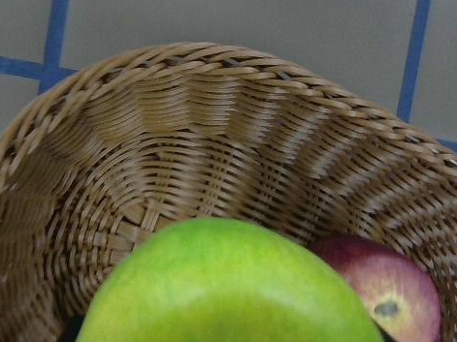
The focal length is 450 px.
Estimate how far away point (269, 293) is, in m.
0.123
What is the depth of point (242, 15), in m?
0.287
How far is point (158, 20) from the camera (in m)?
0.279
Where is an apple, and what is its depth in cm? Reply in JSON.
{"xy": [218, 308], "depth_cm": 12.1}
